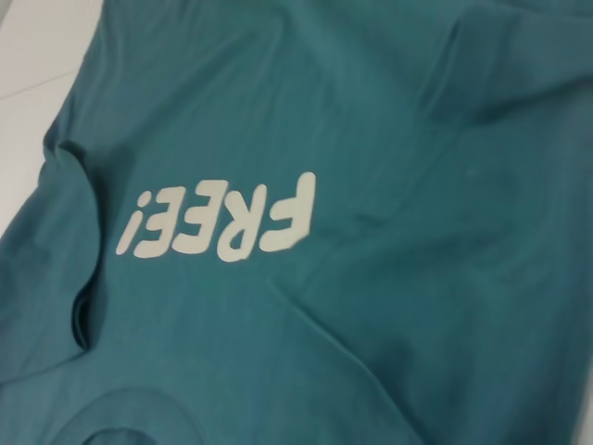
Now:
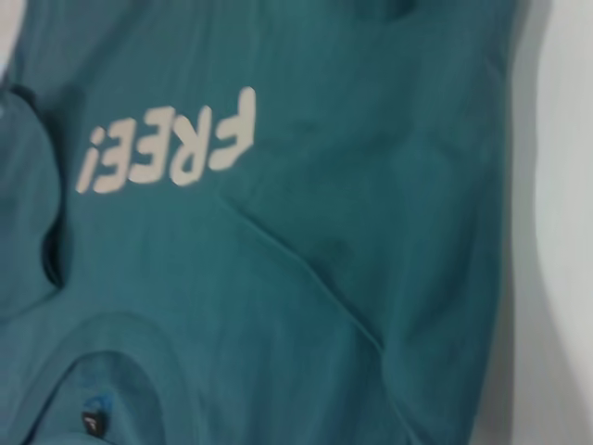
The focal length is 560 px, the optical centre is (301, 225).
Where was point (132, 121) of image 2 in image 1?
[183, 190]
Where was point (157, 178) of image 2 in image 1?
[203, 251]
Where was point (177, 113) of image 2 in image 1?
[230, 188]
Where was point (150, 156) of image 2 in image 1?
[198, 227]
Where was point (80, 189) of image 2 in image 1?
[119, 251]
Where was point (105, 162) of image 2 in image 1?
[149, 227]
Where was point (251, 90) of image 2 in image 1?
[312, 175]
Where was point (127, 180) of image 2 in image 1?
[170, 248]
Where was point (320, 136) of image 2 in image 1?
[383, 232]
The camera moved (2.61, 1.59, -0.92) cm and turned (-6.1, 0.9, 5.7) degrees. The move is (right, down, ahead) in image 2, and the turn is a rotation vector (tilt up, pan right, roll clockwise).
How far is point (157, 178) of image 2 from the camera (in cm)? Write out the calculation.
In image 1: (203, 251)
Lens distortion: small
Without the rotation = (203, 251) rotated by (6.1, -0.9, -5.7) degrees = (194, 201)
Parallax in x = 194 − 157 = 37 px
Pixels from centre = 194 − 301 = -107 px
Depth = (focal length × move right − pixels from centre × move ahead) / parallax = (560 × 2.61 − (-107) × (-0.92)) / 37 = (1461.6 − 98.44) / 37 = 1363.16 / 37 = 36.8 cm
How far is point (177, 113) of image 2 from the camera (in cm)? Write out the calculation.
In image 1: (230, 188)
Lens distortion: small
Without the rotation = (230, 188) rotated by (6.1, -0.9, -5.7) degrees = (214, 135)
Parallax in x = 214 − 177 = 37 px
Pixels from centre = 214 − 301 = -87 px
Depth = (focal length × move right − pixels from centre × move ahead) / parallax = (560 × 2.61 − (-87) × (-0.92)) / 37 = (1461.6 − 80.04) / 37 = 1381.56 / 37 = 37.3 cm
